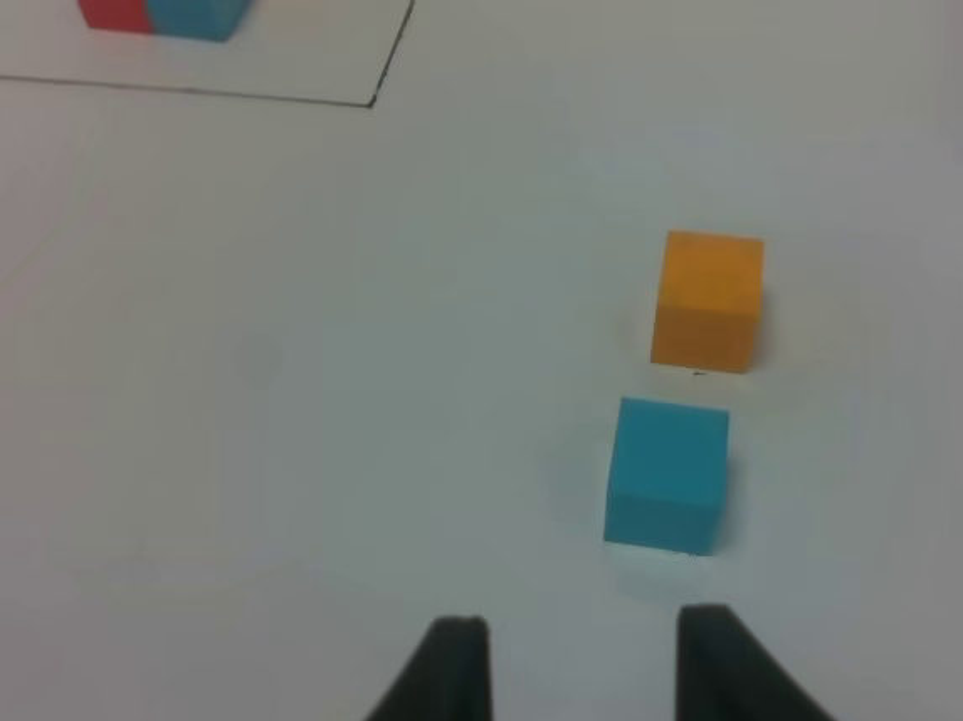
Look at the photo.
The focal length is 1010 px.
<question>What is the remaining forward travel for the fingers to reach the blue cube at (x=668, y=473)?</question>
<answer>22.3 cm</answer>
<question>What is the remaining forward travel for the fingers to reach the orange cube at (x=710, y=298)?</question>
<answer>29.1 cm</answer>
<question>Is the orange cube at (x=710, y=298) on the gripper's line, within 4 cm? Reply YES or NO.</question>
<answer>NO</answer>
<question>By how much, and which way, is the blue cube at (x=668, y=473) off to the side of the gripper?</question>
<answer>Right 4.3 cm</answer>
